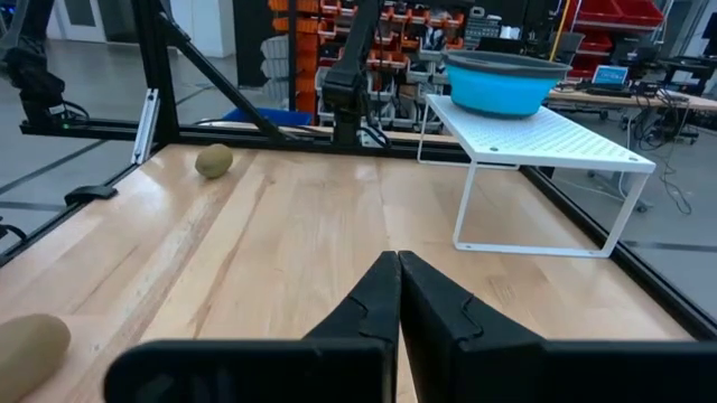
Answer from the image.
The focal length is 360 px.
Operator: Determine the distance from the spot at pixel (x=151, y=184) to the spot at pixel (x=705, y=189). (in cm)
Robot: Roughly 412.0 cm.
Operator: Quick one: depth of the spot at pixel (x=109, y=325)? (in cm)
Robot: Roughly 32.4 cm from the viewpoint.
Operator: How far does the spot at pixel (x=705, y=189) lie from the point of view of this shot? (in cm)
Robot: Depth: 305.9 cm.
Operator: Tell me the distance from the viewpoint to the spot at pixel (x=80, y=358). (in cm)
Robot: Maybe 29.2 cm.
Operator: What's the camera's distance to the spot at pixel (x=263, y=261)? (in cm)
Robot: I'd say 42.3 cm.
Operator: I want to know how far the spot at pixel (x=308, y=221) is from the camera. (in cm)
Robot: The camera is 50.9 cm from the spot at pixel (x=308, y=221).
Operator: From the viewpoint of this shot, is the spot at pixel (x=120, y=120) under 200 cm away? Answer yes or no.
Robot: yes
Operator: What's the distance between the spot at pixel (x=120, y=120) and the spot at pixel (x=308, y=221)? (in cm)
Robot: ~53.8 cm
